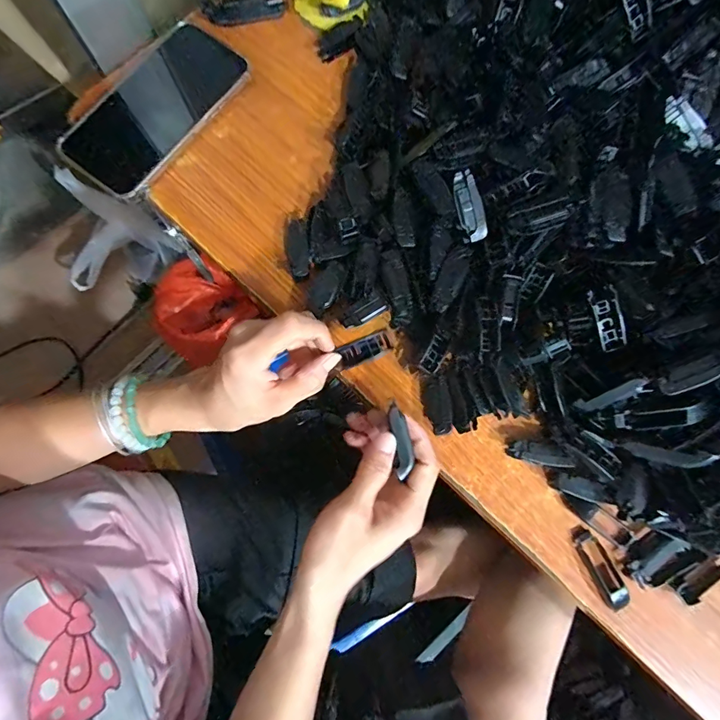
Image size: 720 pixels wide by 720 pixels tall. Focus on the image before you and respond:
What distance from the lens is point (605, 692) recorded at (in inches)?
23.50

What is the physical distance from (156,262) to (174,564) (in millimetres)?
723

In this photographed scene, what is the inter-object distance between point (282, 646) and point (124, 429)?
18.6 centimetres

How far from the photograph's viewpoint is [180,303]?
80.9cm

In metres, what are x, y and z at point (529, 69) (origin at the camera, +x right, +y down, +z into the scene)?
(0.124, -0.213, 0.300)

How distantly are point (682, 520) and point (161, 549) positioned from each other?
0.41m

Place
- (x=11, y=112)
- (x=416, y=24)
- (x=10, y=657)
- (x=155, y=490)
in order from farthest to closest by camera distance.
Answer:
(x=11, y=112) → (x=155, y=490) → (x=416, y=24) → (x=10, y=657)

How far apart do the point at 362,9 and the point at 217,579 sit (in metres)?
0.58

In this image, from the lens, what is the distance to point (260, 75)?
1.210ft

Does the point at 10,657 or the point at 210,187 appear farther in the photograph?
the point at 210,187

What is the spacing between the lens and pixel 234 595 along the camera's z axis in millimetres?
427

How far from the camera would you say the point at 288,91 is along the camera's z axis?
0.37 metres

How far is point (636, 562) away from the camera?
0.30 metres

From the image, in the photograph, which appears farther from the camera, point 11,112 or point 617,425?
point 11,112

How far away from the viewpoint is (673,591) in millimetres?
300

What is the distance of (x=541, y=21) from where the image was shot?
0.31 m

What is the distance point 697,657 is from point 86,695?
0.40m

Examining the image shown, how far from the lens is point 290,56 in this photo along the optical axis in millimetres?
382

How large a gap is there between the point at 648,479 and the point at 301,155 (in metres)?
0.37

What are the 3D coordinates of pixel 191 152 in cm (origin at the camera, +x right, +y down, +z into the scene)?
(-14.6, -18.0, 35.6)

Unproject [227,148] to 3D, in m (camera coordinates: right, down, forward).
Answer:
(-0.117, -0.186, 0.360)

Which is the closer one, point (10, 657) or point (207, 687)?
point (10, 657)

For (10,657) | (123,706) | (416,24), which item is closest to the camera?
(10,657)
